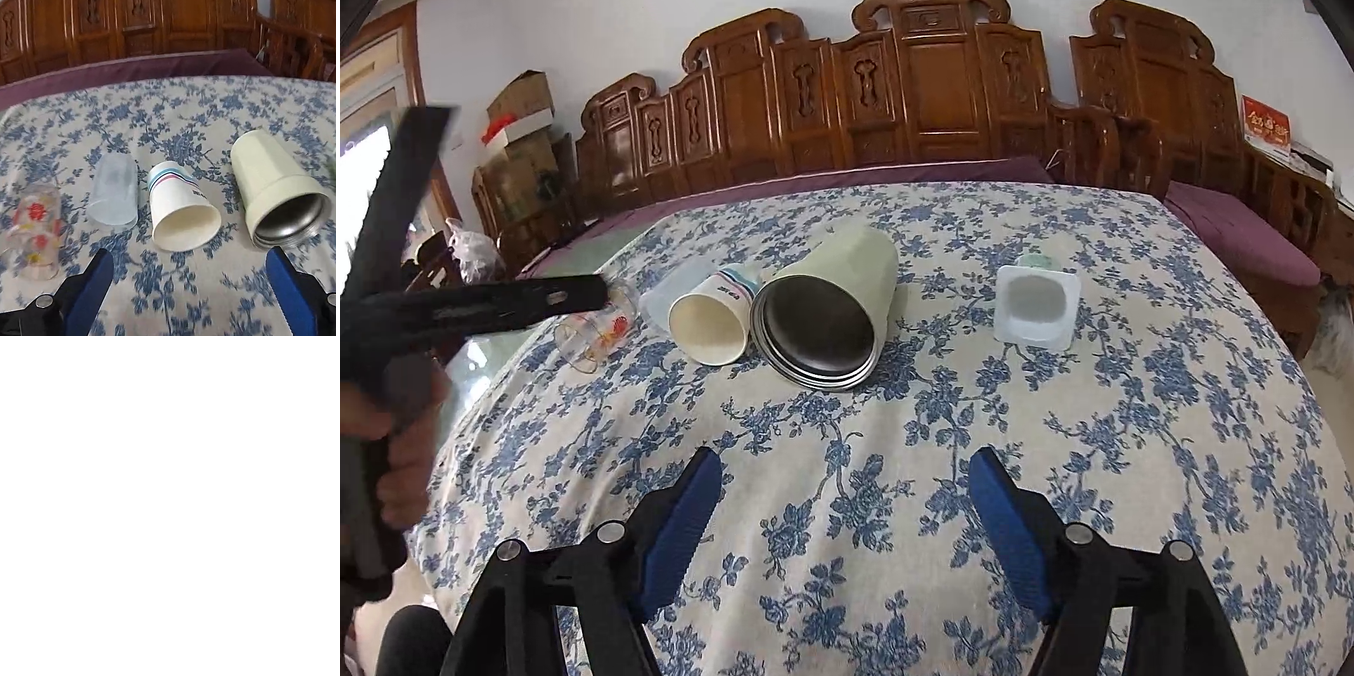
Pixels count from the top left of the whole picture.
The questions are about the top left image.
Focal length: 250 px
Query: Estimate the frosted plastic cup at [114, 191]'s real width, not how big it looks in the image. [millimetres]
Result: Around 54 millimetres across.
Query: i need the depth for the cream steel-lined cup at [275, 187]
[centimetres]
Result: Depth: 22.2 centimetres.
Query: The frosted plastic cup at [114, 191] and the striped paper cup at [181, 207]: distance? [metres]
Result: Around 0.086 metres.
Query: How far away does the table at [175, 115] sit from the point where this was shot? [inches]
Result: It's roughly 17.9 inches from the lens.
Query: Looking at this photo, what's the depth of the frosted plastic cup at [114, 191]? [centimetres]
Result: 26.2 centimetres.
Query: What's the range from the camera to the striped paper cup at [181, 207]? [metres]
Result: Depth: 0.223 metres.
